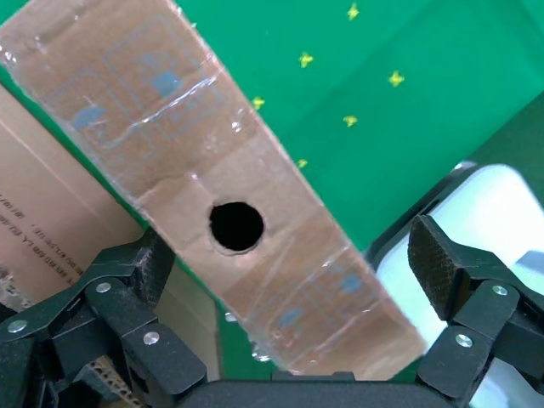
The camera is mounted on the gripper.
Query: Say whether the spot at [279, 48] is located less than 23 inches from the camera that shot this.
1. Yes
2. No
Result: 1. Yes
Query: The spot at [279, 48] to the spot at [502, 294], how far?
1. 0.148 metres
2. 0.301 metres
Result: 2. 0.301 metres
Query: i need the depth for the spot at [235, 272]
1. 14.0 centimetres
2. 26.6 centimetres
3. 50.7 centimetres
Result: 1. 14.0 centimetres
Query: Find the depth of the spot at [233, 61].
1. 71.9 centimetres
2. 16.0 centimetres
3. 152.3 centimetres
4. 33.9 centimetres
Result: 4. 33.9 centimetres
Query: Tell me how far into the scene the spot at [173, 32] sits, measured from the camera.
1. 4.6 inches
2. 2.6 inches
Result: 1. 4.6 inches
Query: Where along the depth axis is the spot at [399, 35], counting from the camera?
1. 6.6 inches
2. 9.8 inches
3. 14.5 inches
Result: 3. 14.5 inches
